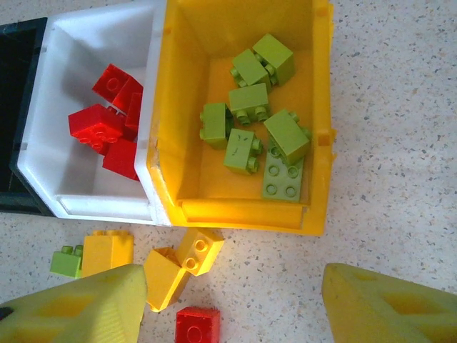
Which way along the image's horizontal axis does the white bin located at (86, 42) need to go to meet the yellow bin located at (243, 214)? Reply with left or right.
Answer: right
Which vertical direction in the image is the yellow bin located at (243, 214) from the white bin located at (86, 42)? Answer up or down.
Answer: down
